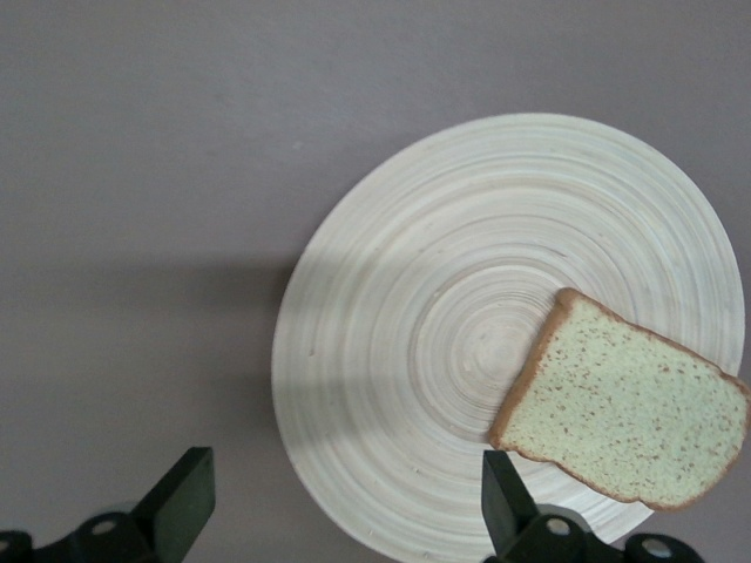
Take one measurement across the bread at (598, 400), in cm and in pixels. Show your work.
Actual size: about 14.2 cm
Edges: (524, 363), (729, 466)
Size in the image = sqrt((729 - 524)^2 + (466 - 363)^2) = 229 px
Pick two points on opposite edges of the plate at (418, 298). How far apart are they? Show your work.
Actual size: about 28.8 cm
Edges: (293, 464), (686, 176)
Size in the image = sqrt((686 - 293)^2 + (464 - 176)^2) = 487 px
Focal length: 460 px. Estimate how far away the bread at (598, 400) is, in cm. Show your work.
Distance from the camera = focal length * actual size / size in the image = 460 * 14.2 / 229 = 28.5 cm
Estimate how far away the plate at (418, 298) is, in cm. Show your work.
Distance from the camera = focal length * actual size / size in the image = 460 * 28.8 / 487 = 27.2 cm
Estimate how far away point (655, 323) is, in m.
0.300
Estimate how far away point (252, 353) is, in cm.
29.7
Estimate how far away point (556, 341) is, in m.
0.288
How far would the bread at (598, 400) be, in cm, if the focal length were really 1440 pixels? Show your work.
Distance from the camera = focal length * actual size / size in the image = 1440 * 14.2 / 229 = 89.3 cm
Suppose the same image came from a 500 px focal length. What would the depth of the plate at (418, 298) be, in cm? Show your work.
Distance from the camera = focal length * actual size / size in the image = 500 * 28.8 / 487 = 29.6 cm
